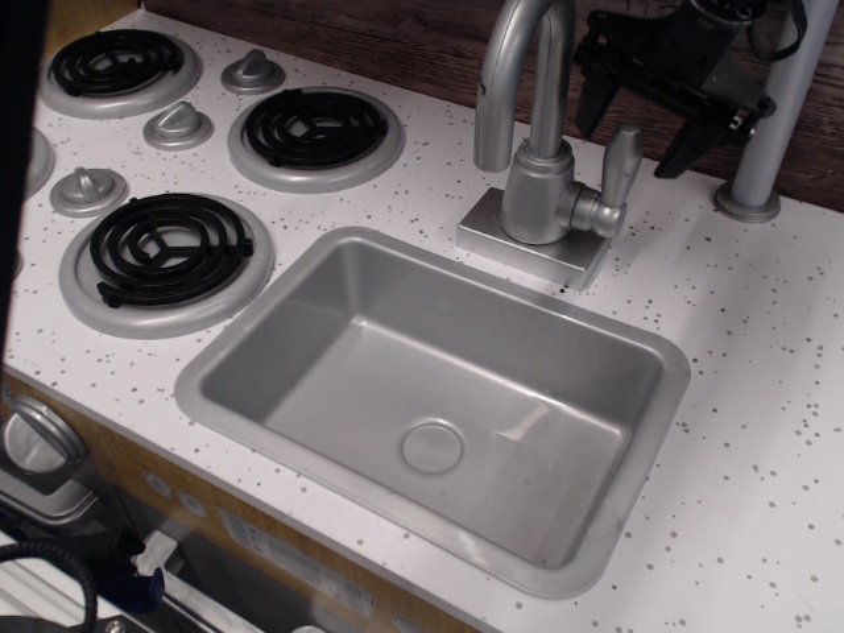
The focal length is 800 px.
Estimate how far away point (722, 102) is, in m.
0.409
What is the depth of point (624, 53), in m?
0.423
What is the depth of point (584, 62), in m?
0.424
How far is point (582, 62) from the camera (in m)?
0.425
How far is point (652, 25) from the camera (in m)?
0.409
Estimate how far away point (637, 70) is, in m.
0.419
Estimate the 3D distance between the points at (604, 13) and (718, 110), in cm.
7.6
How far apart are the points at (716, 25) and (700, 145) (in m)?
0.076
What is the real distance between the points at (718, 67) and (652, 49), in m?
0.035
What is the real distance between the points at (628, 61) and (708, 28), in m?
0.057
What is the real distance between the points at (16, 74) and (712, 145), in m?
0.368
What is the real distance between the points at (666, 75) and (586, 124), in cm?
5.9
